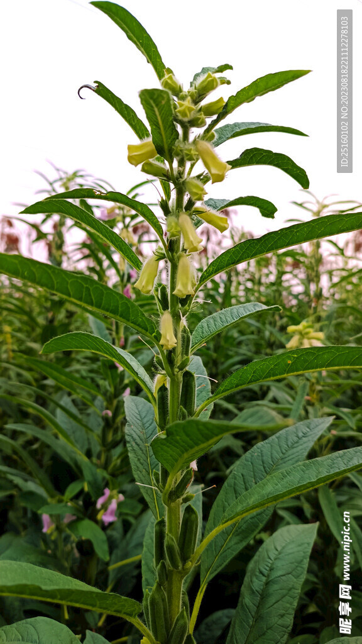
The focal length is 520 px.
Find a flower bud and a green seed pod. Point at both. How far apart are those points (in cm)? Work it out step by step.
Flower bud: at (184, 278), depth ~ 23.1 cm
Green seed pod: at (188, 533), depth ~ 24.4 cm
Offset in the image plane ~ 11.8 cm
Depth offset = 24.4 - 23.1 = 1.3 cm
Distance = sqrt(offset in the image plane**2 + depth offset**2) = sqrt(11.8**2 + 1.3**2) = 11.9 cm
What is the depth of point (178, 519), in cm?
24.9
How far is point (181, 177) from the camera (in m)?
0.23
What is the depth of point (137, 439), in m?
0.30
